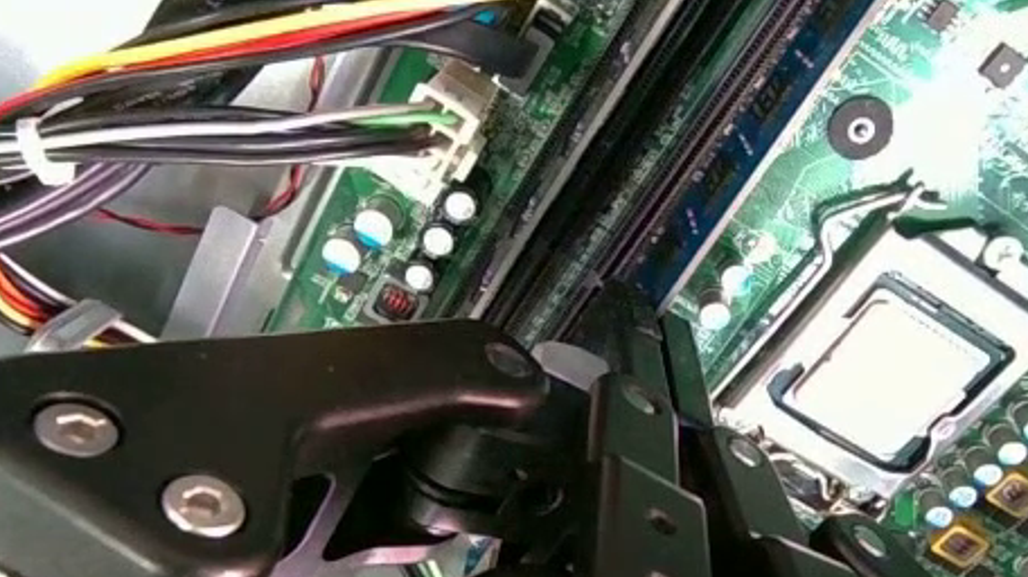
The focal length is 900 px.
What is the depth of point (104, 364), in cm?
8.3
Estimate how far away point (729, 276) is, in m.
0.185
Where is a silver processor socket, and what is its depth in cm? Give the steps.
Position in the image: (909, 330)
Edge pixels: (811, 467), (984, 233)
Size in the image = sqrt((984 - 811)**2 + (467 - 233)**2) = 291 px
Physical size ~ 6.1 cm
Distance from the camera = focal length * physical size / size in the image = 900 * 6.1 / 291 = 18.9 cm
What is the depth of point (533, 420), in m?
0.118
